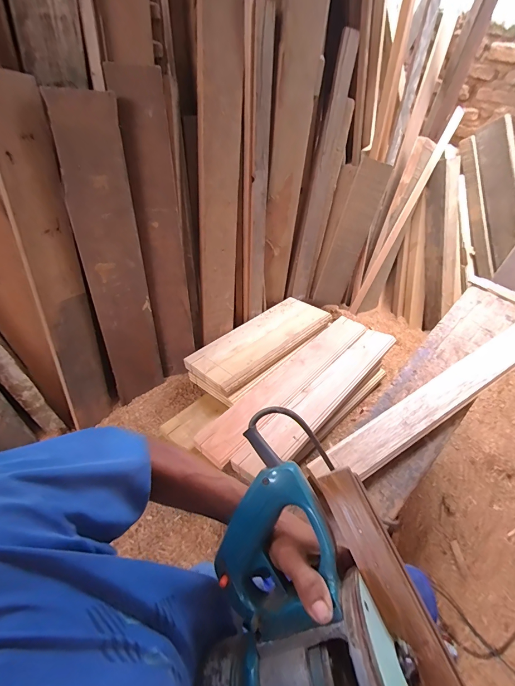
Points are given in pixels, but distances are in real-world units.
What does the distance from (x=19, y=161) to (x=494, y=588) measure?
168.8 cm

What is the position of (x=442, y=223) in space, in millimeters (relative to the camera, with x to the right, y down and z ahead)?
(748, -483, 1281)

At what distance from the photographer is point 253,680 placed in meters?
0.287

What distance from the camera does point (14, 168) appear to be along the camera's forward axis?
57.5 cm

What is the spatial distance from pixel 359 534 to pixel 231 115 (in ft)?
2.906

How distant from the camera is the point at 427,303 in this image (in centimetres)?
144.0

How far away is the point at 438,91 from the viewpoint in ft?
3.720

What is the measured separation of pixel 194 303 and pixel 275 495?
29.49 inches

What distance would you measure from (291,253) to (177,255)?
479 millimetres

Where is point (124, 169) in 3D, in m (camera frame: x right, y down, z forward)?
(-0.290, -0.378, 0.691)

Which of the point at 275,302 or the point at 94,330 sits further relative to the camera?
the point at 275,302

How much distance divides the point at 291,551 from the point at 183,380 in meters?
0.765

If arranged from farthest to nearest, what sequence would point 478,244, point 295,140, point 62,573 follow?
point 478,244 > point 295,140 > point 62,573

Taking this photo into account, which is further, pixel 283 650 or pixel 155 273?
pixel 155 273

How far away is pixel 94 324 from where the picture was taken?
2.579 feet

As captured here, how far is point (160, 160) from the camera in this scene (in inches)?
28.14

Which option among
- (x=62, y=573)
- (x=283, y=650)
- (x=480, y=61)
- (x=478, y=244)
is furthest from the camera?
(x=478, y=244)

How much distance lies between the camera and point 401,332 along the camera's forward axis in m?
1.412

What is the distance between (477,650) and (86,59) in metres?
1.815

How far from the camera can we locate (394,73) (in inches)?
37.11

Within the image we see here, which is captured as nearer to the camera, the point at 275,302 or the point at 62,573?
the point at 62,573

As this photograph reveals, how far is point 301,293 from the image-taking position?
48.57 inches

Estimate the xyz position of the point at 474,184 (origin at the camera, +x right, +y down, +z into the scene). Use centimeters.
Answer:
(93.3, -68.1, 136.3)
